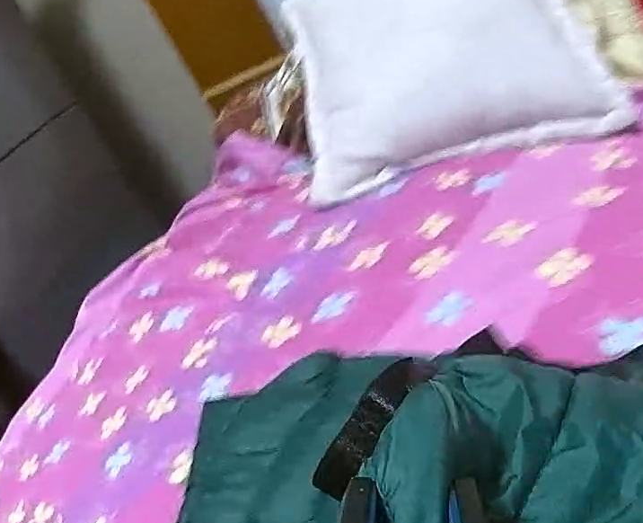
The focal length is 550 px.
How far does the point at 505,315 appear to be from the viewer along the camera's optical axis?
391mm

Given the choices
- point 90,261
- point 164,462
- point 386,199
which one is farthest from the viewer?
point 90,261

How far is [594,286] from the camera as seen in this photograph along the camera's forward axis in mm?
369

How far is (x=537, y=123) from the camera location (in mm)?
628

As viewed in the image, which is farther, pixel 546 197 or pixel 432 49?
pixel 432 49

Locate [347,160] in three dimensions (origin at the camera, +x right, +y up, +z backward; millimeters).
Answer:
(31, 133, -718)

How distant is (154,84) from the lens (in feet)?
5.26

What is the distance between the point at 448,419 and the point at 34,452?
2.185 feet

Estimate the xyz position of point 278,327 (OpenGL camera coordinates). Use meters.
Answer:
(-0.042, -0.064, -0.537)

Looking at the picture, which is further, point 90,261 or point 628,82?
point 90,261

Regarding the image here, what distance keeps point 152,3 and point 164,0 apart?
4.8 cm

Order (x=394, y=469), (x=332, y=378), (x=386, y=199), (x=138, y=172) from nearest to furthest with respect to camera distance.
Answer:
(x=394, y=469) → (x=332, y=378) → (x=386, y=199) → (x=138, y=172)

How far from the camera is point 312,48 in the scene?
0.81 m

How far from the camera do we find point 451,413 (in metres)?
0.12

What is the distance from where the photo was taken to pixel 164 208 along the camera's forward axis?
1.80 meters

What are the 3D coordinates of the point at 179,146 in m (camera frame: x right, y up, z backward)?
(-0.462, 0.380, -1.728)

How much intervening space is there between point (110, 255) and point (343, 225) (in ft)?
3.27

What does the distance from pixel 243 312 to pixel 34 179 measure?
3.235 feet

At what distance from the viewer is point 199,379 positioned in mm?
534

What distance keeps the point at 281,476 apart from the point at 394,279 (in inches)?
10.09

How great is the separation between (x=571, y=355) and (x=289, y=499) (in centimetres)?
20.0

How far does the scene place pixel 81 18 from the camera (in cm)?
156.4

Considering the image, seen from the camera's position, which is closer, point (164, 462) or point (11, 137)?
point (164, 462)
